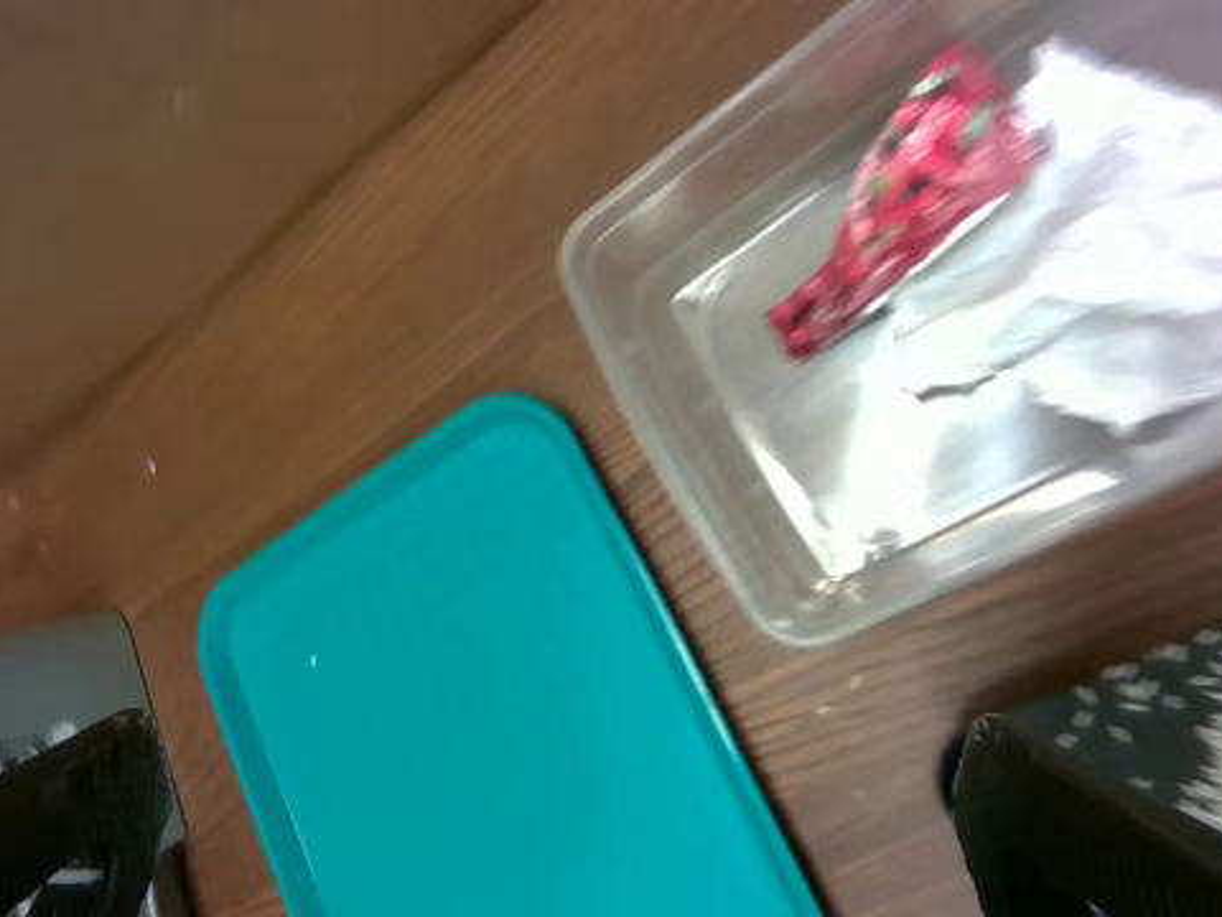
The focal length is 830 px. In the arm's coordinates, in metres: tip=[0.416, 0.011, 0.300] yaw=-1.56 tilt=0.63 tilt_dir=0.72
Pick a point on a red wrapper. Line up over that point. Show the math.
Red wrapper: at (953, 154)
Going straight down, the gripper lands at: (852, 555)
Gap right in the picture ≈ 0.043 m
Gap up in the picture ≈ 0.164 m
Picture right, in the arm's axes = (cos(yaw), sin(yaw)) = (cos(-1.56), sin(-1.56)) = (0.011, -1.000)
Picture up, in the arm's axes = (-sin(yaw), cos(yaw)) = (1.000, 0.011)
Move = gap right × picture right + gap up × picture up = 0.043 × (0.011, -1.000) + 0.164 × (1.000, 0.011) = (0.164, -0.041) m
New position = tip + move = (0.416, 0.011) + (0.164, -0.041) = (0.580, -0.030) m
Length of the move = √(0.164² + (-0.041)²) = 0.169 m
Lined up before moving (within 0.02 m)? 0.169 ≥ 0.02, so no
